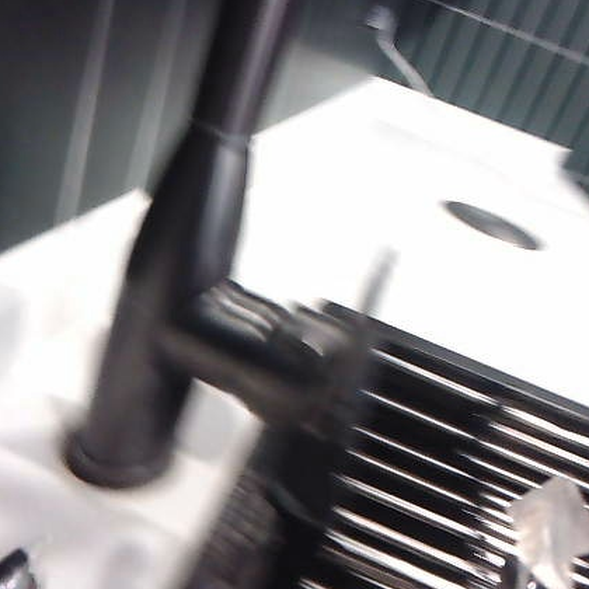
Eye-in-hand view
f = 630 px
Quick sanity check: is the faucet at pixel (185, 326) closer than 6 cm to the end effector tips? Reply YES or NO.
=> NO
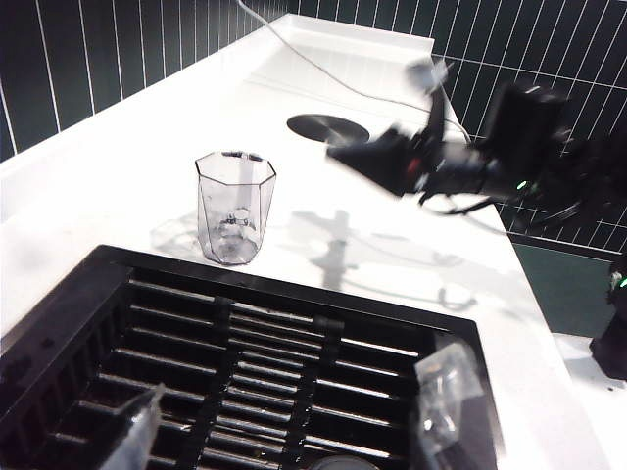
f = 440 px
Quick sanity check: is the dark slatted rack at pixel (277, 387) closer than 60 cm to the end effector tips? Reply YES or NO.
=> YES
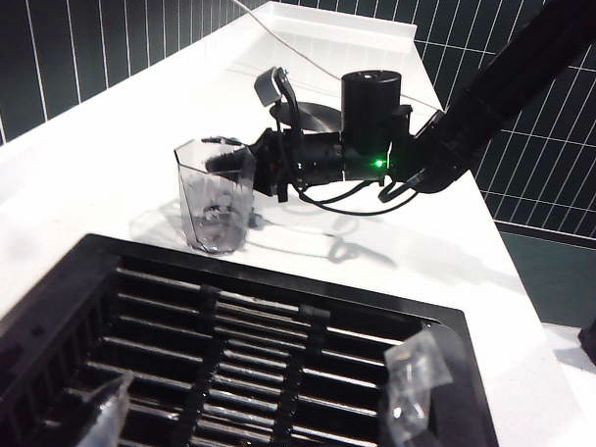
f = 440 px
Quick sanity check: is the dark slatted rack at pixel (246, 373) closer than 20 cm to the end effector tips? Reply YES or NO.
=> NO
